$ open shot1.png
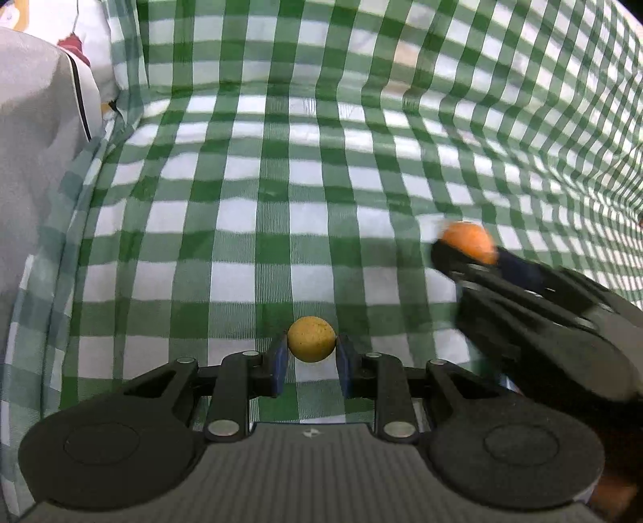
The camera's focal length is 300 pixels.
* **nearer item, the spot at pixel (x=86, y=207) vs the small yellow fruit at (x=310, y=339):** The small yellow fruit at (x=310, y=339)
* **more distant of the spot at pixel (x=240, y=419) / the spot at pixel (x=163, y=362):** The spot at pixel (x=163, y=362)
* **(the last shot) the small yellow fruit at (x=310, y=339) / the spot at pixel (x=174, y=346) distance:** 0.104 meters
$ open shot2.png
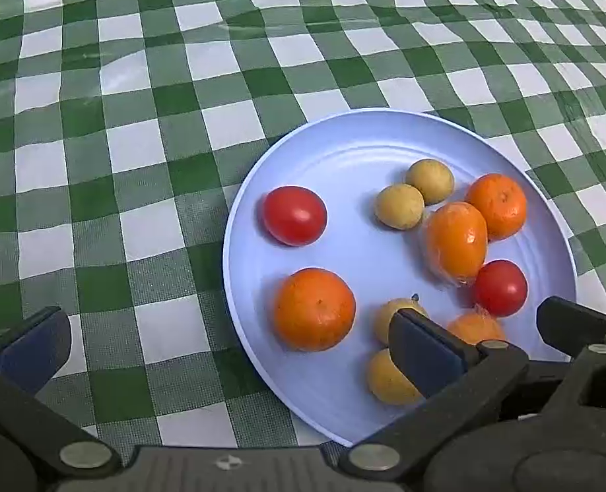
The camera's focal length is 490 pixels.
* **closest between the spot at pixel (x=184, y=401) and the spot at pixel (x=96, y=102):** The spot at pixel (x=184, y=401)
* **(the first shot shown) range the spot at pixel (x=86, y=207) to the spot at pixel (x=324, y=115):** 0.281 meters
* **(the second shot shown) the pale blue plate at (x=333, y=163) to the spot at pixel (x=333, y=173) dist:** 0.006 meters
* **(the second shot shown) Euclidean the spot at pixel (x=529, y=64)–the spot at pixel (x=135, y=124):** 0.317 meters
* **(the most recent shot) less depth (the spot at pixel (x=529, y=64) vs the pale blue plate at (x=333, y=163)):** The pale blue plate at (x=333, y=163)
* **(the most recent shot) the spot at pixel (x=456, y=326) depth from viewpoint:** 0.225 meters
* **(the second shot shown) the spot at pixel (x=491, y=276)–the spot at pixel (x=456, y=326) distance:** 0.040 meters
